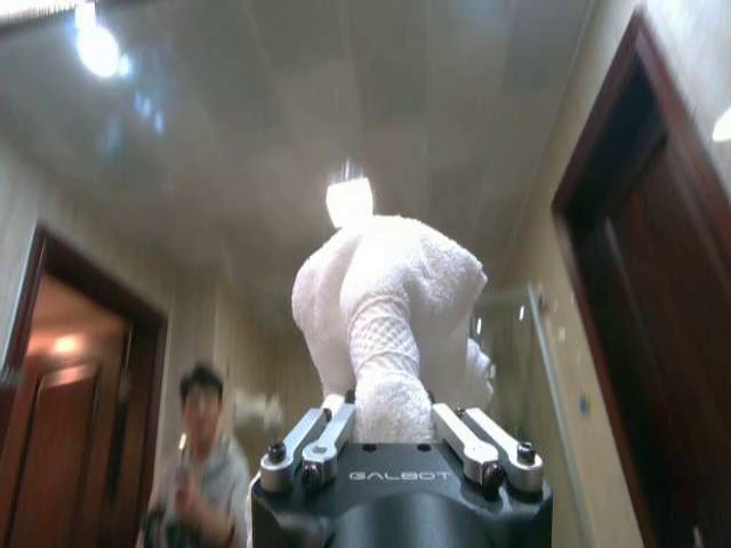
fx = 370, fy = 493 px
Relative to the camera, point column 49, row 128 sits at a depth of 1.30 meters.
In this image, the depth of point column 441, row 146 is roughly 1.60 meters.
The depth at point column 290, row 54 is 1.22 meters.
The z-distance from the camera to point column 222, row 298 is 2.05 meters.
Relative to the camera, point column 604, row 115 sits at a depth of 1.24 meters.
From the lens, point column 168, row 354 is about 1.91 meters away.
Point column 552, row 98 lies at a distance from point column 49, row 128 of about 1.89 meters.
